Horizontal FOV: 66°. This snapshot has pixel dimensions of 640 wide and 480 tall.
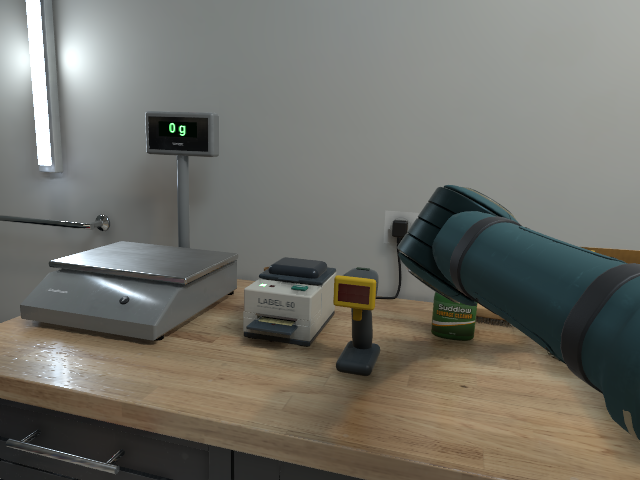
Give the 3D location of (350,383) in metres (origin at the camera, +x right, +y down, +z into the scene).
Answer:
(0.047, 0.222, 0.763)

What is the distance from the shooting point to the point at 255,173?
125.1 centimetres

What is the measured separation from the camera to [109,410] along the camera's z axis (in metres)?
0.700

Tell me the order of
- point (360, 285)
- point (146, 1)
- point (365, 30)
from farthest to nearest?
1. point (146, 1)
2. point (365, 30)
3. point (360, 285)

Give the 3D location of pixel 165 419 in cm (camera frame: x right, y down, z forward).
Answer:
(-21.1, 24.6, 67.4)

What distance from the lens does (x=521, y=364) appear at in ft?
2.796

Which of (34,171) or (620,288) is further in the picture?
(34,171)

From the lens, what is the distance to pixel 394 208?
1168mm

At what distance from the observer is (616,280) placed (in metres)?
0.260

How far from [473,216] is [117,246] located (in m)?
0.961

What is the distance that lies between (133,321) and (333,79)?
27.29 inches

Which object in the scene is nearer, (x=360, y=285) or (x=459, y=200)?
(x=459, y=200)

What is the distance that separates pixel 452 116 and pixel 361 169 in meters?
0.236

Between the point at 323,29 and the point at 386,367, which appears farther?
the point at 323,29

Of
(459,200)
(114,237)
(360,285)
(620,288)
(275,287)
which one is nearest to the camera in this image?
(620,288)

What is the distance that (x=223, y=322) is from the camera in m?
0.994

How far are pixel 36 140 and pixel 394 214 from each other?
39.78 inches

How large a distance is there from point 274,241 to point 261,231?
0.142ft

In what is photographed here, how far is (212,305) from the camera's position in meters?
1.092

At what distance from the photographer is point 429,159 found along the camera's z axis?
112.6cm

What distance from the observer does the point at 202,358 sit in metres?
0.830

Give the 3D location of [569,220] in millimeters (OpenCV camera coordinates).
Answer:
(540, -42, 1067)

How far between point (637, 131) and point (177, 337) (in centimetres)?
99.8
